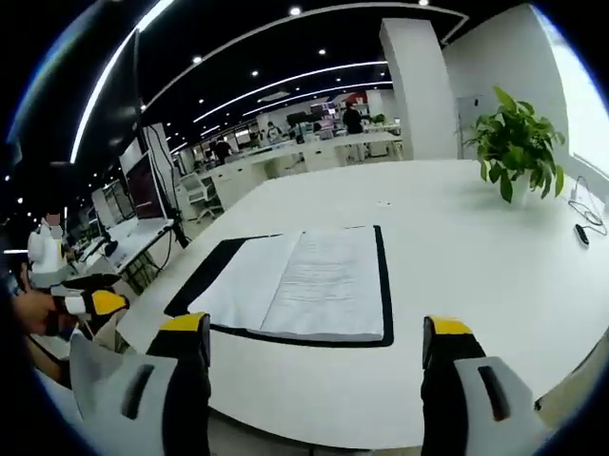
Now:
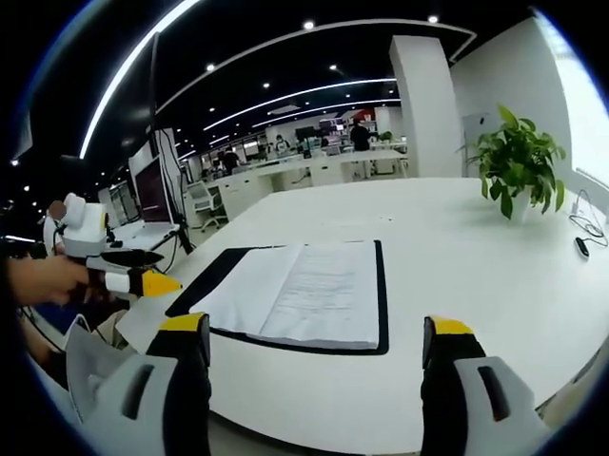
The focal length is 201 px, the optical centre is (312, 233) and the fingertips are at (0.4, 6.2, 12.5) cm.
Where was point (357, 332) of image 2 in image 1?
[360, 324]
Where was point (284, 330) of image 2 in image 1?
[286, 324]
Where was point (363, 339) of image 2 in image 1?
[367, 331]
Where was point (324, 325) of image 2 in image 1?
[326, 317]
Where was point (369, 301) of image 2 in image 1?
[372, 290]
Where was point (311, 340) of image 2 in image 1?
[314, 334]
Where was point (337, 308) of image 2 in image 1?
[339, 299]
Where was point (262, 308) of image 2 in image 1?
[262, 301]
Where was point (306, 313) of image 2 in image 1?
[308, 305]
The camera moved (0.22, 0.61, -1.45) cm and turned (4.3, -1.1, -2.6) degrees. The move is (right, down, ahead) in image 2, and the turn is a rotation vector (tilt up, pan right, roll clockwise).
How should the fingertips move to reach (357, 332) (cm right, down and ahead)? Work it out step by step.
In image 1: (360, 324)
Lens distortion: too large to triangulate
Depth ≈ 25.7 cm
Right of the camera ≈ 6.4 cm
Down from the camera ≈ 14.2 cm
Offset = (right, down, depth) − fingertips = (6.4, 14.2, 25.7) − (0.4, 6.2, 12.5) = (6.0, 8.0, 13.2) cm
Between the fingers? no
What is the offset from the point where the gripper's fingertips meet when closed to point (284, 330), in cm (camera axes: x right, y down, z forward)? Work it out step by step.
In image 1: (286, 324)
Lens distortion: too large to triangulate
Depth ≈ 28.8 cm
Right of the camera ≈ -4.3 cm
Down from the camera ≈ 15.2 cm
Offset = (right, down, depth) − fingertips = (-4.3, 15.2, 28.8) − (0.4, 6.2, 12.5) = (-4.7, 9.0, 16.3) cm
Between the fingers? no
